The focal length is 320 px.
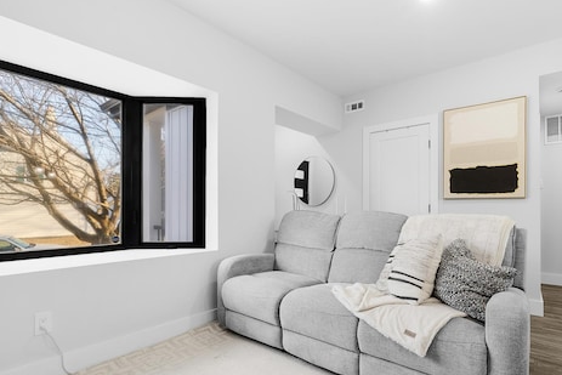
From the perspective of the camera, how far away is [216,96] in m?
2.83

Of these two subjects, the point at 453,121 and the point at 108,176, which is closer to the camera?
the point at 108,176

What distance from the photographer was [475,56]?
3244 mm

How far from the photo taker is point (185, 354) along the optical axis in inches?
83.0

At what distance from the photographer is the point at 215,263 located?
2.74 metres

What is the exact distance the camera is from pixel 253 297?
7.34 feet

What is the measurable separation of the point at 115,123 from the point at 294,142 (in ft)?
8.77

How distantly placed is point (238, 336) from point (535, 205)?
2903 millimetres

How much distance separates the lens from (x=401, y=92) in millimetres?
3874

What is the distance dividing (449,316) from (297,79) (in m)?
2.96

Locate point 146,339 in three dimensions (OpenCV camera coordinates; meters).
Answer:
(-0.94, 1.07, 2.24)

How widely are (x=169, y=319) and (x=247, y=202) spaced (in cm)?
118

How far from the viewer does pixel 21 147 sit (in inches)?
89.1

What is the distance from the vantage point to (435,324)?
142 cm

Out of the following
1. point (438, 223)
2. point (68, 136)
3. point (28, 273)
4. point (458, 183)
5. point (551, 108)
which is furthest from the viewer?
point (551, 108)

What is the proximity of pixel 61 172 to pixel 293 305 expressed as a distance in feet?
6.39

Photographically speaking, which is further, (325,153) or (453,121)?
(325,153)

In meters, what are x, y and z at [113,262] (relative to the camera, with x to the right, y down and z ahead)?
(-1.09, 0.50, 2.13)

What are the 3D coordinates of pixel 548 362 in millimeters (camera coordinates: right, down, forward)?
(1758, 1151, 2004)

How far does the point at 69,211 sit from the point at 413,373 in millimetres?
2532

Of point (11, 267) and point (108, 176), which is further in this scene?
point (108, 176)

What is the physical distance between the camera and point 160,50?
245cm

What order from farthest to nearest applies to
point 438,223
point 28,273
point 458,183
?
point 458,183 → point 438,223 → point 28,273
